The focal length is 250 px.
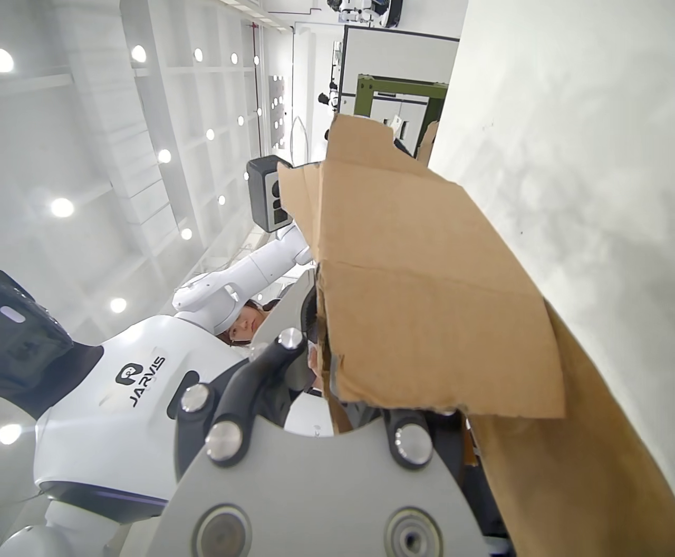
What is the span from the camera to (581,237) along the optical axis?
0.19 meters

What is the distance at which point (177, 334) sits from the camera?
41.7 centimetres

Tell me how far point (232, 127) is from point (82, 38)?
335.5 cm

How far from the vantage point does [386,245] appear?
0.294 feet

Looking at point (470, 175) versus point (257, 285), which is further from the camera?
point (257, 285)

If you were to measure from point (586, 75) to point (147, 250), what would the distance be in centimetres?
554.5

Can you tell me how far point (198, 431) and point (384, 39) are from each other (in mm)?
1816

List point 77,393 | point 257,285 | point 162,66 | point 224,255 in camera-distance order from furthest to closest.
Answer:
1. point 224,255
2. point 162,66
3. point 257,285
4. point 77,393

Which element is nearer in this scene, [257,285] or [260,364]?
[260,364]

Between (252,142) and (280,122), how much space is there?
3.109 feet

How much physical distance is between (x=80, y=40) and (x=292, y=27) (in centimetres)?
436.2

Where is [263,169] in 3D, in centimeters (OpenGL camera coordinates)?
(-5.5, 8.0, -20.8)

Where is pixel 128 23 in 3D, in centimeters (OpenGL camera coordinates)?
(-305.2, 369.9, -343.5)

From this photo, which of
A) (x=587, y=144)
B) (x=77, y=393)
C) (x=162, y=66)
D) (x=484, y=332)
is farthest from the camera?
(x=162, y=66)

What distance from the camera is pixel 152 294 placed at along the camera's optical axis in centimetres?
470.6

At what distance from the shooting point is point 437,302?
78 mm

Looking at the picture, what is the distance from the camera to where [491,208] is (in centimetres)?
32.0

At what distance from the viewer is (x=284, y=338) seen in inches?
3.28

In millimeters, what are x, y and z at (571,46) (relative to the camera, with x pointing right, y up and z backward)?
(218, 196, -193)

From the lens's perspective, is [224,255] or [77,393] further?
[224,255]

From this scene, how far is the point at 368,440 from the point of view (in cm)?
5.6

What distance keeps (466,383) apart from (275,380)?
54mm

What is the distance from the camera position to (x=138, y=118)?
400.6 cm
